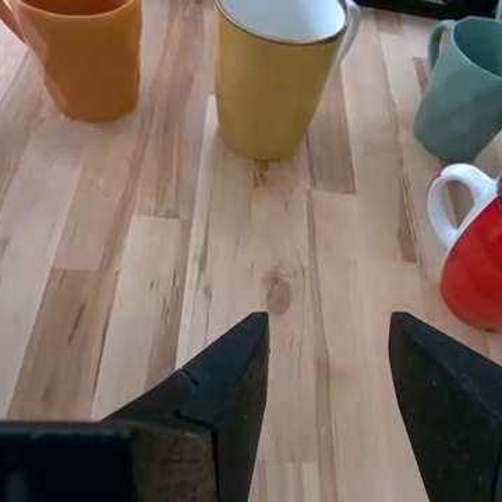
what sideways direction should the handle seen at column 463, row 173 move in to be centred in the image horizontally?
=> left
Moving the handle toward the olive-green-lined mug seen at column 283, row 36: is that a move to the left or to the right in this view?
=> left
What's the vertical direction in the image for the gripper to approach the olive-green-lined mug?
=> up
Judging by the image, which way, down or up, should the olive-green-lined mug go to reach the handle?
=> down
